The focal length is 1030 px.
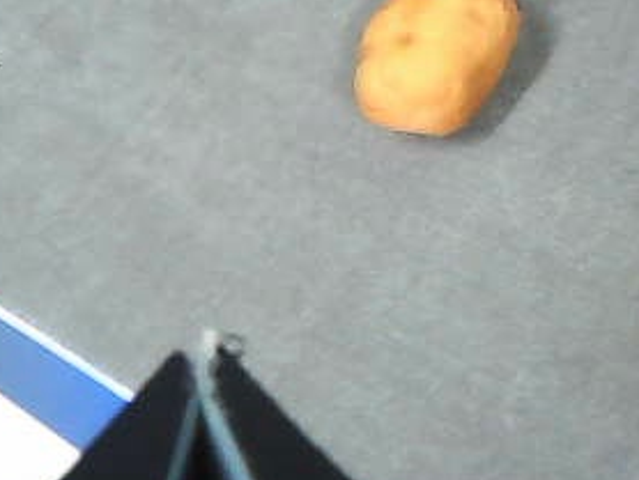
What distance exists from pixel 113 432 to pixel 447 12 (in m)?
0.37

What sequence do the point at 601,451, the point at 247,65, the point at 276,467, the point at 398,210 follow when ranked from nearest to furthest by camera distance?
the point at 276,467 → the point at 601,451 → the point at 398,210 → the point at 247,65

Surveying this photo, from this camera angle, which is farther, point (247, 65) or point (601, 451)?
point (247, 65)

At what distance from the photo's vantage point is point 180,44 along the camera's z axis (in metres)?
0.54

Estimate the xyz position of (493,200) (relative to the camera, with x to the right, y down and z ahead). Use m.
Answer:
(0.076, -0.018, 0.470)

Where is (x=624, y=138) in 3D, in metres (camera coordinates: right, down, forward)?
(0.132, -0.045, 0.470)

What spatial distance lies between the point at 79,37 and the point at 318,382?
0.24 metres

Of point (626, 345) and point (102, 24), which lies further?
point (102, 24)

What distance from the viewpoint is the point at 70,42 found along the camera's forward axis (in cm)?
56.0

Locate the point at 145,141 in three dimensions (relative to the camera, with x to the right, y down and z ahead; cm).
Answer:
(-8.8, -5.0, 52.1)

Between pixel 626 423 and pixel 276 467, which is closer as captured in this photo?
pixel 276 467

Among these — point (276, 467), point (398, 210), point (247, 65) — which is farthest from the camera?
point (247, 65)

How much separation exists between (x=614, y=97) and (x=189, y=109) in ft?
0.67

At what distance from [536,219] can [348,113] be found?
0.342ft

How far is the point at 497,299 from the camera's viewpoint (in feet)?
1.48

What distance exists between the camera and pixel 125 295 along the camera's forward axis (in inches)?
19.14

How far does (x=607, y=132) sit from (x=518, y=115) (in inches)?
1.53

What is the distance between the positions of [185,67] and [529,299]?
215 mm

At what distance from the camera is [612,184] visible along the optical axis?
462 mm

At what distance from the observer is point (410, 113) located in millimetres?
455

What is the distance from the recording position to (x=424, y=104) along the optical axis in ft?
1.48

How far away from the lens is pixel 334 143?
49.9 cm

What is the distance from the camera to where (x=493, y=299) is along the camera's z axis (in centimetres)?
45.1
